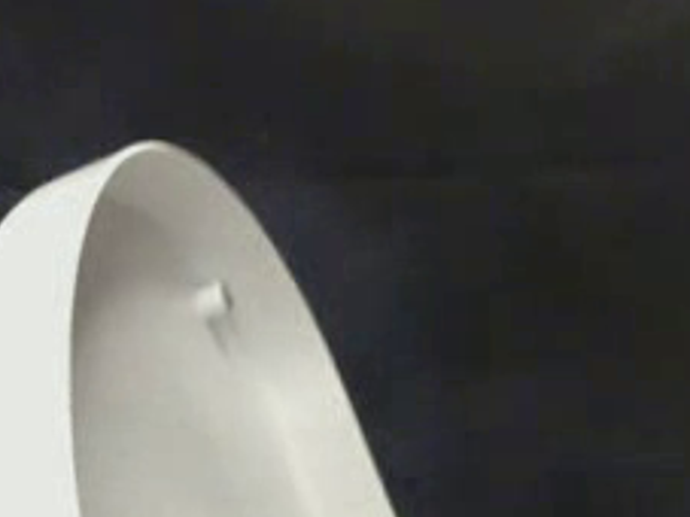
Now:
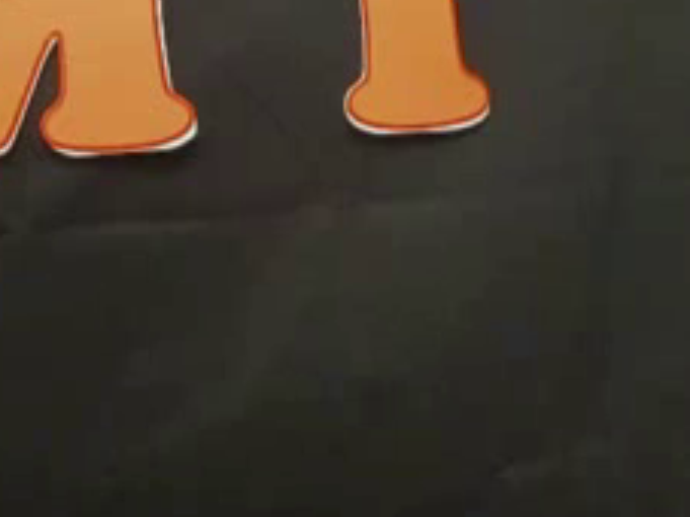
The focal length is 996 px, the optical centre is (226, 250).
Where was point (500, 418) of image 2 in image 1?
out of view
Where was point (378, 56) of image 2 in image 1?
out of view
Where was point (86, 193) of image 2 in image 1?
out of view
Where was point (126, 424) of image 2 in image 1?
[601, 17]
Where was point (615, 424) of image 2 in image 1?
out of view
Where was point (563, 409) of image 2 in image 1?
out of view
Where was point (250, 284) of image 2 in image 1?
out of view
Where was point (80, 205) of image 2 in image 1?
out of view
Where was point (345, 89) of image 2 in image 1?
out of view
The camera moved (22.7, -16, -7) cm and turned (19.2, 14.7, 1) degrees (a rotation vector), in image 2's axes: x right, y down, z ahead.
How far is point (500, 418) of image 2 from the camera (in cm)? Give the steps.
Same point in image 1: out of view, so can't triangulate
Estimated depth ~ 110.9 cm
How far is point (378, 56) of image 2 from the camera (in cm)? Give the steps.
Same point in image 1: out of view, so can't triangulate
Estimated depth ~ 112.5 cm
